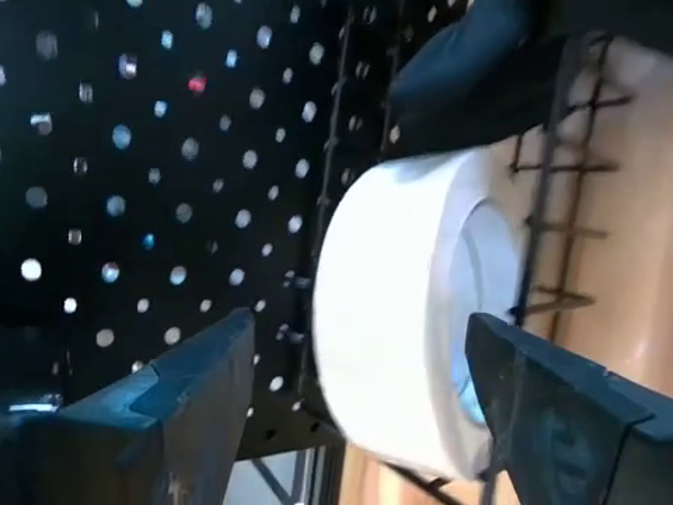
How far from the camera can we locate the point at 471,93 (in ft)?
0.49

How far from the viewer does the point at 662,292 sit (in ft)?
0.60

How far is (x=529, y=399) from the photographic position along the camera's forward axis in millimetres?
80

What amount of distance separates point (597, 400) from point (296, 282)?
154 millimetres

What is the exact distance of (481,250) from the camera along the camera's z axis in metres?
0.17

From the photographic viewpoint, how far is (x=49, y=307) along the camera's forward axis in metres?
0.15

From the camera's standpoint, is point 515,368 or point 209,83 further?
point 209,83

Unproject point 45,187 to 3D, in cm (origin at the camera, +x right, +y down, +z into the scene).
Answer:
(-9.8, -2.2, 14.9)

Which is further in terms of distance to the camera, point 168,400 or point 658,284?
point 658,284

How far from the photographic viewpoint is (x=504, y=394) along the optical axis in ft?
0.29

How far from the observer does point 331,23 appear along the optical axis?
0.669 ft

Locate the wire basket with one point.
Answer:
[557,211]

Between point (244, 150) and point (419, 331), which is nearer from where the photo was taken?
point (419, 331)

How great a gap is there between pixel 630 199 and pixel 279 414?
0.18 meters

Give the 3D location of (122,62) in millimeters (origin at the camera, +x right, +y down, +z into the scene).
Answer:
(-76, -68, 159)

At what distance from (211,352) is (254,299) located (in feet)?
0.39

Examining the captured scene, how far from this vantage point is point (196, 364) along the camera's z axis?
7.3 centimetres

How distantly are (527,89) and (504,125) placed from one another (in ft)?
0.04
